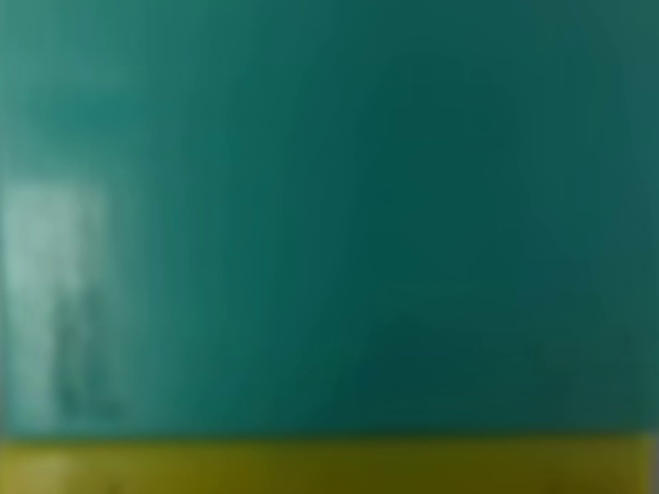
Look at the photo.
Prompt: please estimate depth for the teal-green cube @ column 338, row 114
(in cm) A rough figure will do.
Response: Roughly 8 cm from the viewpoint.

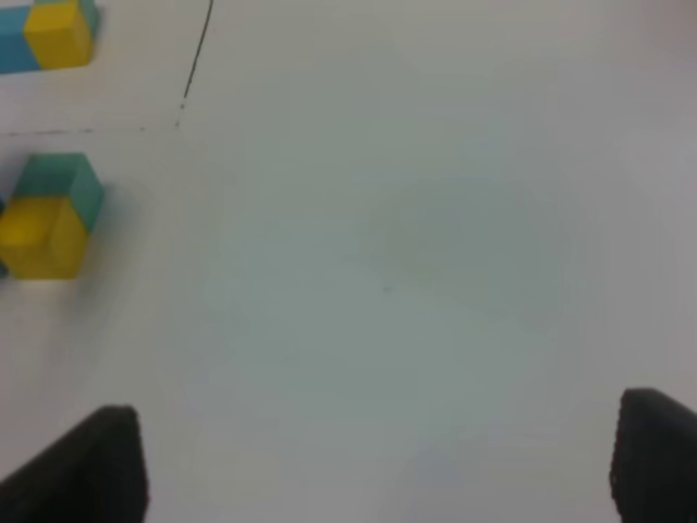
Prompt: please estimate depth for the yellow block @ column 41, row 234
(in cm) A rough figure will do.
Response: Roughly 35 cm from the viewpoint.

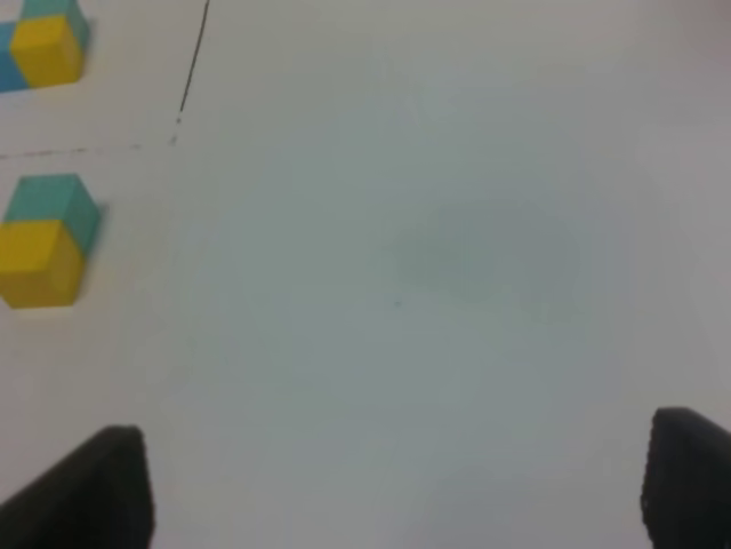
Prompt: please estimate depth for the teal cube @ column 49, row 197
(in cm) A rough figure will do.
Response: Roughly 36 cm from the viewpoint.

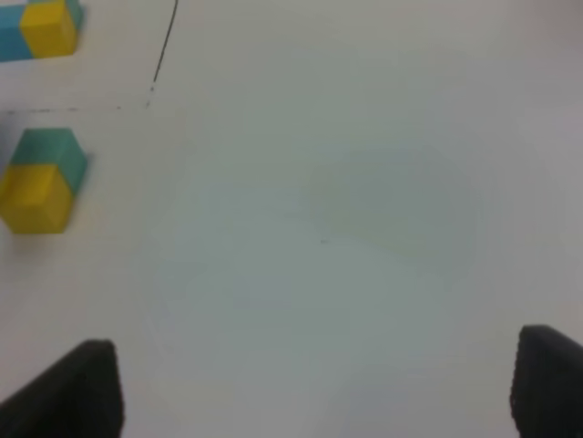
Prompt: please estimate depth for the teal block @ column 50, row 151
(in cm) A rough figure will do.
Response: Roughly 37 cm from the viewpoint.

